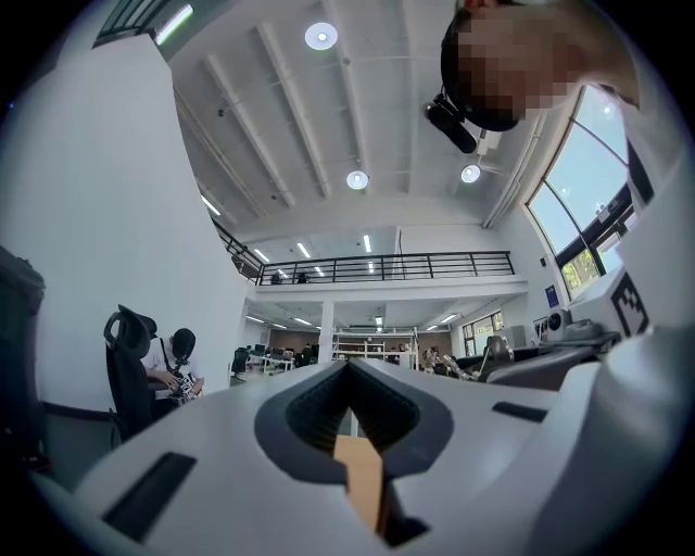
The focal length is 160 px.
Q1. Please tell me the depth of the spot at pixel x=331, y=293 as seen from the camera. Use m.
A1. roughly 4.36 m

Q2. From the spot at pixel x=331, y=293, how far is the spot at pixel x=368, y=192 in m?
A2. roughly 4.23 m

Q3. The spot at pixel x=214, y=258 is how far from the camera in m?
A3. roughly 2.06 m

Q4. What's the distance from my viewpoint to the spot at pixel x=234, y=317 in m?
A4. roughly 2.40 m

Q5. Work out how far the spot at pixel x=368, y=192 is from the camera's viewpoint. Use m.
A5. roughly 5.92 m

Q6. For the log: distance between the spot at pixel x=214, y=258 and the spot at pixel x=243, y=169 in m?
A6. roughly 4.81 m

